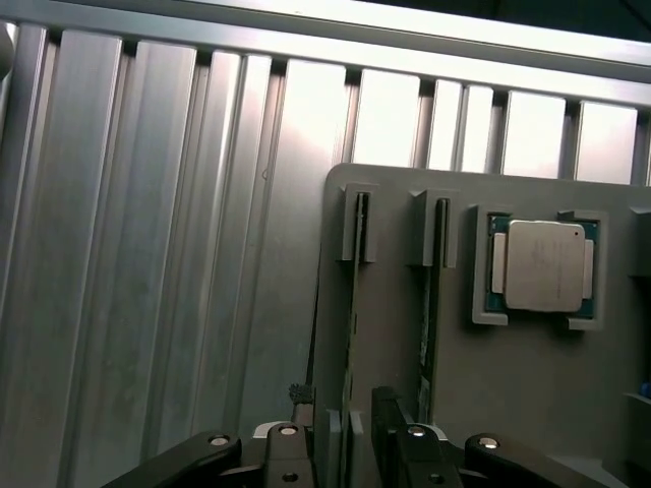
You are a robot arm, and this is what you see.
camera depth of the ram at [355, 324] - 7 inches
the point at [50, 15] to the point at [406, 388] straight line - 10 inches
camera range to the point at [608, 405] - 8 inches
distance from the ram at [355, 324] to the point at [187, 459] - 4 inches
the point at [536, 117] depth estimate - 8 inches
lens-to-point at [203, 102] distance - 8 inches
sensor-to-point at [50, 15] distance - 8 inches
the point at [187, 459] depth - 3 inches
